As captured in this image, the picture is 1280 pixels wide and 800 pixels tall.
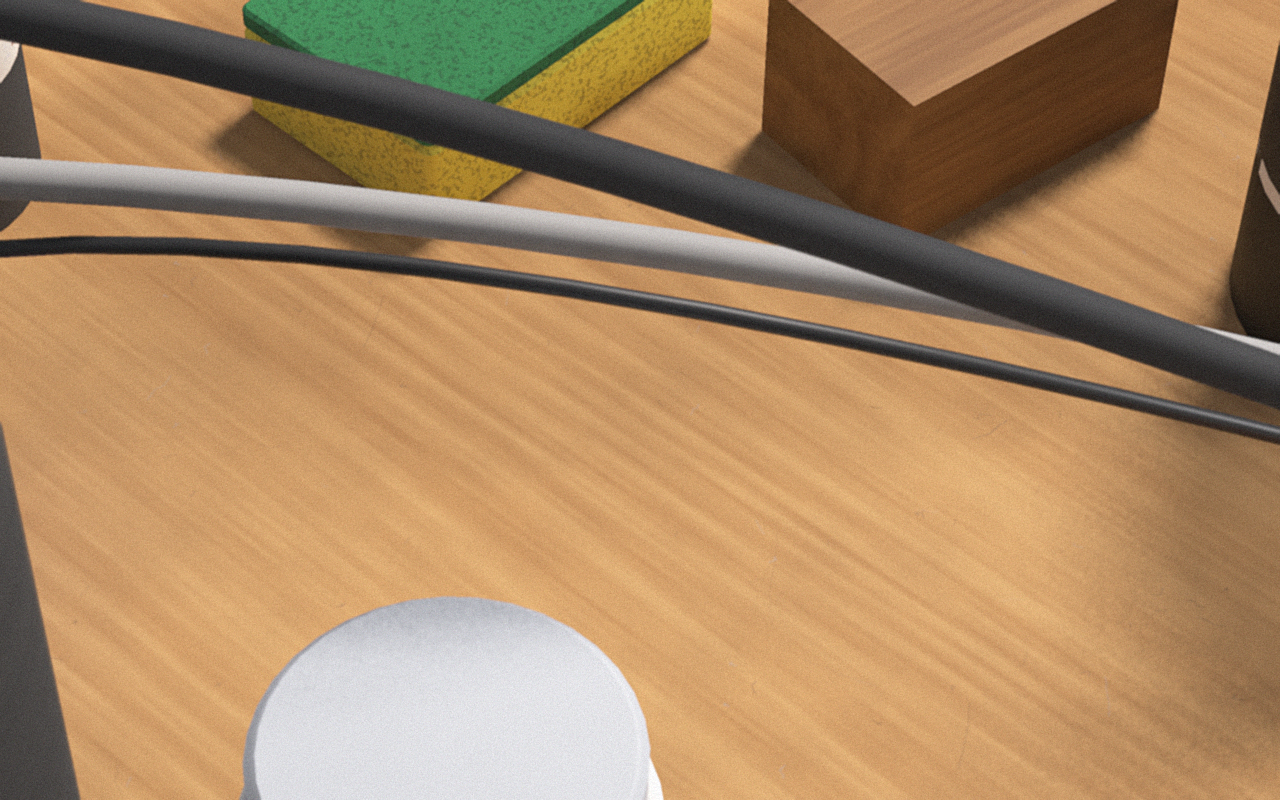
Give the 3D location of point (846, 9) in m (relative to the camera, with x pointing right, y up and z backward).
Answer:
(0.047, 0.089, -0.705)

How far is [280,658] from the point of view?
63.4cm

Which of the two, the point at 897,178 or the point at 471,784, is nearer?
the point at 471,784

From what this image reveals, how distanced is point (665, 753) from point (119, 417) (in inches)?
5.90

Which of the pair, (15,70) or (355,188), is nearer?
(355,188)

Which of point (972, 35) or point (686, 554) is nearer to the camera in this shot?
point (686, 554)

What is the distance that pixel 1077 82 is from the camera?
0.720 metres

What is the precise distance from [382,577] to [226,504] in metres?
0.040

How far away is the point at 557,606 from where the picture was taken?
0.644 meters

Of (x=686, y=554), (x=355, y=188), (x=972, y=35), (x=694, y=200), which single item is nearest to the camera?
(x=694, y=200)

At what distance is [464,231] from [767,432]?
0.173 m

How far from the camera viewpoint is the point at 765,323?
504mm

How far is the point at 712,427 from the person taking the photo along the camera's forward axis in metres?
0.679

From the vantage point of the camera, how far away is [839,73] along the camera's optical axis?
70.3 cm

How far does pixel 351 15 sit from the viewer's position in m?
0.720

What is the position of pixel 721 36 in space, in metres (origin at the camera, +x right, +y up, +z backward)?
(0.020, 0.091, -0.767)

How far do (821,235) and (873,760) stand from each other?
17.7 centimetres

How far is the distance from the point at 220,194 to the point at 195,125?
0.232m

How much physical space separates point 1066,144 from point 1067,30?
3.9 centimetres

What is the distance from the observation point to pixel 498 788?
47.0cm

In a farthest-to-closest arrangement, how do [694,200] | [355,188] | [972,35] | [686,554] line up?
[972,35]
[686,554]
[355,188]
[694,200]

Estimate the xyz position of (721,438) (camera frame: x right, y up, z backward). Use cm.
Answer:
(1.8, -0.8, -67.7)

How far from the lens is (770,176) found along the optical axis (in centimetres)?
73.3
